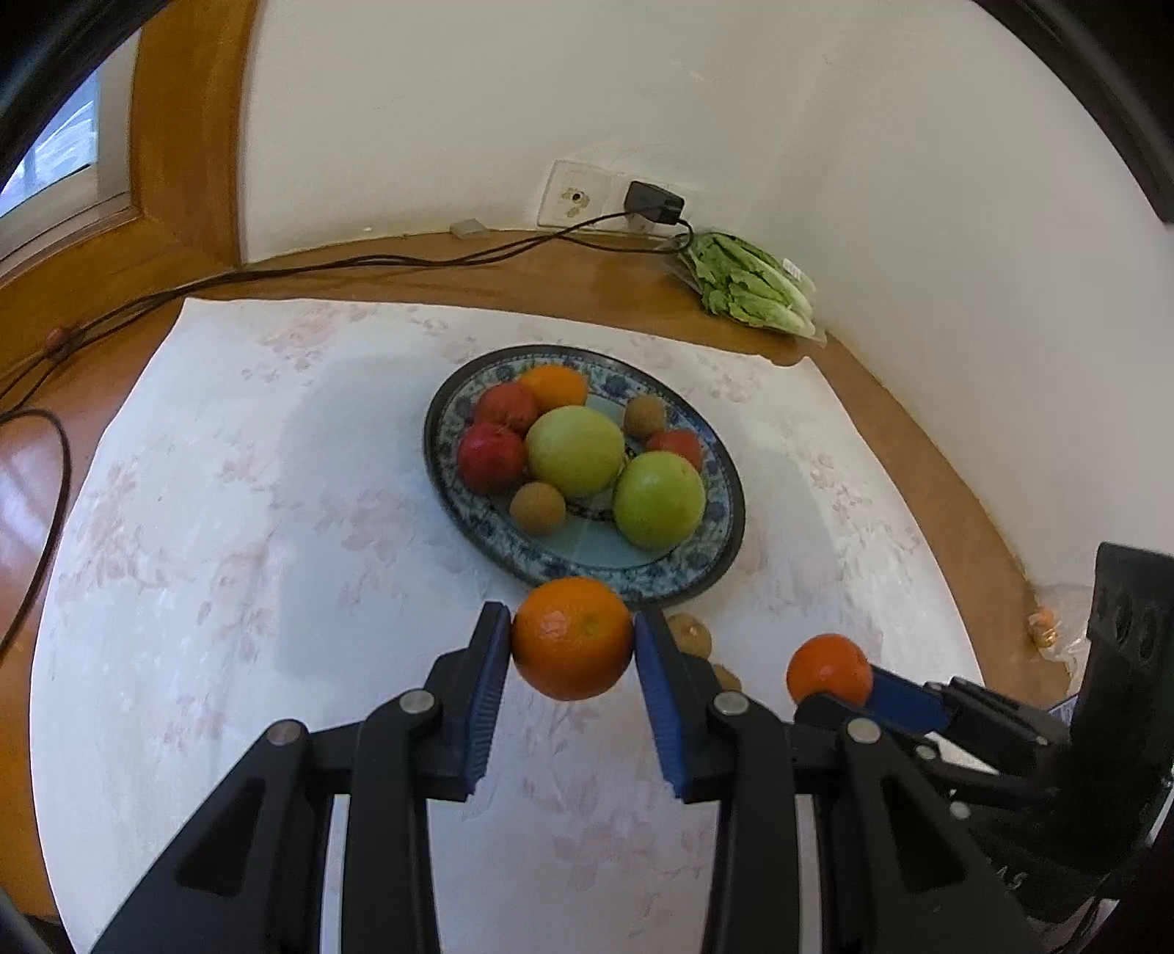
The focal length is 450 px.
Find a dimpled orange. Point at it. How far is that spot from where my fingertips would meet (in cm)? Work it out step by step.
Where the fingertips would meet: pixel (568, 619), depth: about 13.1 cm
Dimpled orange: pixel (573, 637), depth: about 11.0 cm
Forward = object depth - fingertip depth = 11.0 - 13.1 = -2.1 cm
Right of the fingertips: about 0.1 cm
Down from the fingertips: about -0.1 cm
Distance = sqrt(forward^2 + right^2 + down^2) = sqrt((-2.1)^2 + 0.1^2 + (-0.1)^2) = 2.1 cm
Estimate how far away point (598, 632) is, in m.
0.11
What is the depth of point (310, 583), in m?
0.16
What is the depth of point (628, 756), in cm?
16.0
